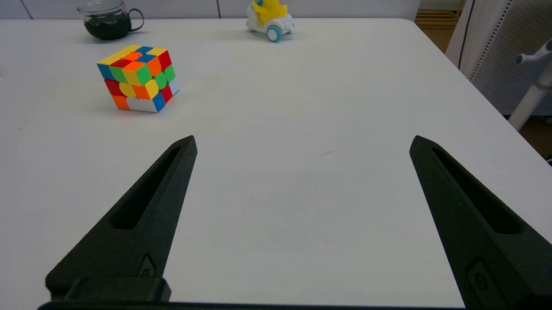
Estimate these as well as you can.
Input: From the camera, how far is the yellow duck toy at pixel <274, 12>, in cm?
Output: 52.0 cm, roughly.
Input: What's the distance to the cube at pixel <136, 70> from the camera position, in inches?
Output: Estimated at 13.5 in.
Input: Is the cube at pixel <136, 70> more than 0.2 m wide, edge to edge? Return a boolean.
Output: false
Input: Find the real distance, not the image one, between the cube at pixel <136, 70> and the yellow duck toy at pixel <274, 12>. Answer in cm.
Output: Looks like 31.1 cm.
